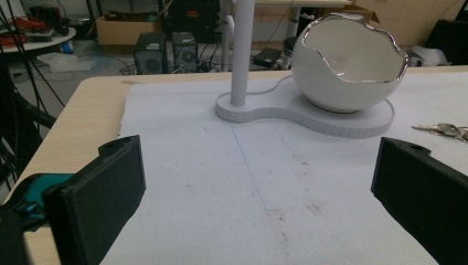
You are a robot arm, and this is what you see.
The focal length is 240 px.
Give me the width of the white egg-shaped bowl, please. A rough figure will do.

13 cm

